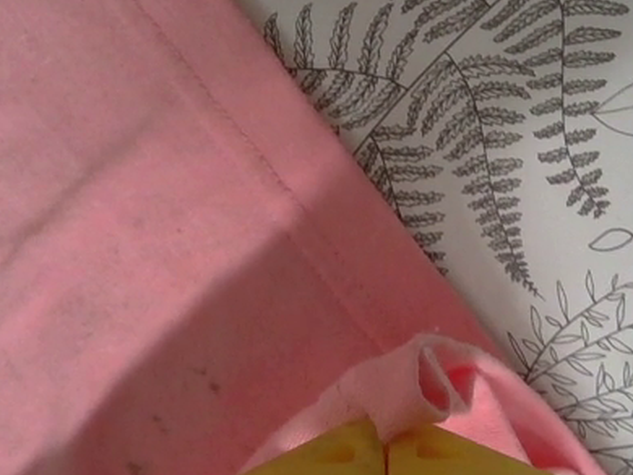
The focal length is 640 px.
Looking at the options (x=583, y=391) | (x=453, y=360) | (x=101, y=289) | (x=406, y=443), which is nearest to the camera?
(x=406, y=443)

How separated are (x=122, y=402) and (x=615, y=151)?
0.134 meters

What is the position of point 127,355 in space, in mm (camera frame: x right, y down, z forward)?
(-47, 29, 165)

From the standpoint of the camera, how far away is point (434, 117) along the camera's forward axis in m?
0.137

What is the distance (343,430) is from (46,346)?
0.110 meters

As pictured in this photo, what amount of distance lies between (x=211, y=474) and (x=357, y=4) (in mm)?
120

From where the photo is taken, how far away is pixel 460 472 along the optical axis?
7.3 cm

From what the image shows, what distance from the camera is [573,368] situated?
14.1 centimetres

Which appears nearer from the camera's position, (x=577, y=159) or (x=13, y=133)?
(x=577, y=159)

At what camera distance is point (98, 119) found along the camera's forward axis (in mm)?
154

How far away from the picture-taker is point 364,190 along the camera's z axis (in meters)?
0.143

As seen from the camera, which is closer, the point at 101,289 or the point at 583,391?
the point at 583,391

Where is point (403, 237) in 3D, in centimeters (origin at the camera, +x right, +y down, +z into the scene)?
(2.0, 0.0, 14.3)

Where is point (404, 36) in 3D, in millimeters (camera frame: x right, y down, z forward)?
(19, -44, 135)

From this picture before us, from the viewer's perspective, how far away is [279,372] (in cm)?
15.7

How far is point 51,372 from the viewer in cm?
17.1

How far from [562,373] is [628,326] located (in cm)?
1.8

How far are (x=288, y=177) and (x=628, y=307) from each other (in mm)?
82

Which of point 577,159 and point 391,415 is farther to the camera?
point 577,159

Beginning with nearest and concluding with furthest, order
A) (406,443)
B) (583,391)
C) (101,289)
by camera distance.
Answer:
(406,443), (583,391), (101,289)

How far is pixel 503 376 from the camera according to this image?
125 millimetres

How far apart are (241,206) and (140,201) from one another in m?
0.025

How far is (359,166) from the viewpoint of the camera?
5.62 inches
